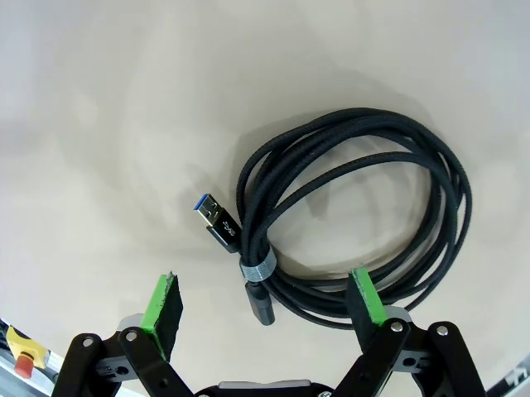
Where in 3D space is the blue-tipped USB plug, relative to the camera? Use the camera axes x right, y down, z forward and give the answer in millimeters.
[-25, 7, 146]
